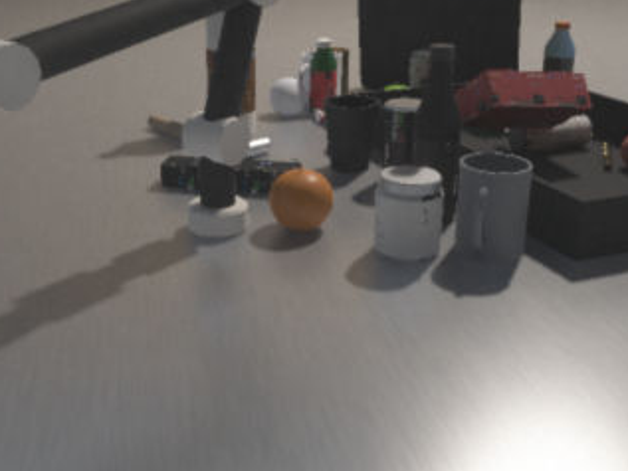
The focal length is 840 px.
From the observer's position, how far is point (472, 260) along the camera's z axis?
3.340 ft

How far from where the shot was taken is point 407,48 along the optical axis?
1769 millimetres

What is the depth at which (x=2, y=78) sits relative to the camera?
0.693 m

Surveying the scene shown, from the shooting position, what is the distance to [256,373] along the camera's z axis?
2.540ft

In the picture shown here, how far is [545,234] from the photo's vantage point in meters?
1.063

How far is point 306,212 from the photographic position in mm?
1051

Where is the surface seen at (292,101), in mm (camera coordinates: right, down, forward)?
(-42, -256, 1597)

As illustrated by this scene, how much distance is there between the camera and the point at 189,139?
3.398 feet

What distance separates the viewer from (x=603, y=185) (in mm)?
1272

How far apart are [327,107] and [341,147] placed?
65 millimetres

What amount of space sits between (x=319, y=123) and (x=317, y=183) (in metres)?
0.550

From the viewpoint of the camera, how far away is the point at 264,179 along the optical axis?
121.1 centimetres

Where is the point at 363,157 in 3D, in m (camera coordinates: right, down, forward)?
(0.076, -0.122, 1.306)

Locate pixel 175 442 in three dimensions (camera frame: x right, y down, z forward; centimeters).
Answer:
(-11.1, 16.4, 67.6)
